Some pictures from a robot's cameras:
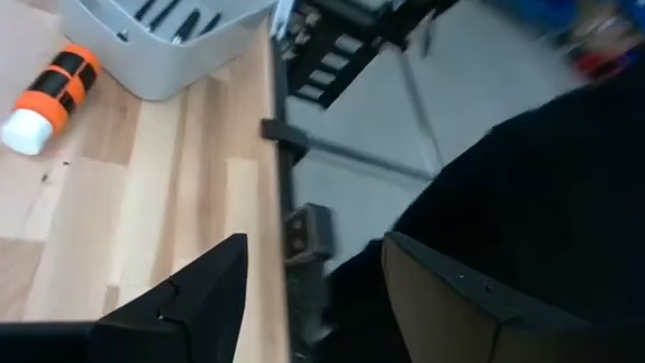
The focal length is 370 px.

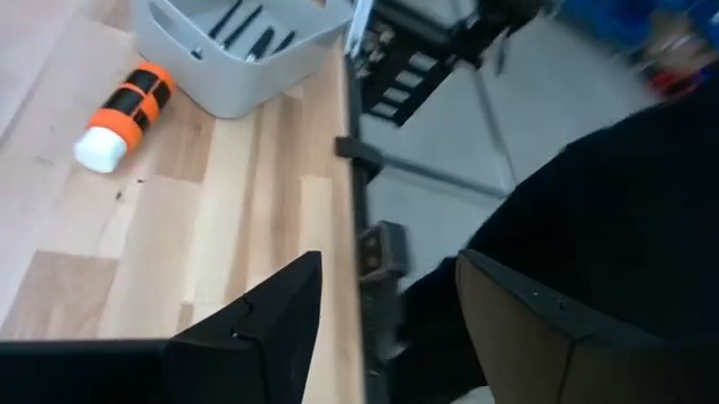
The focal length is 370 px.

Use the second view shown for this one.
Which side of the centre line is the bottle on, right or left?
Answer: left
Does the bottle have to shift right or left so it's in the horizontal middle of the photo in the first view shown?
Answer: right
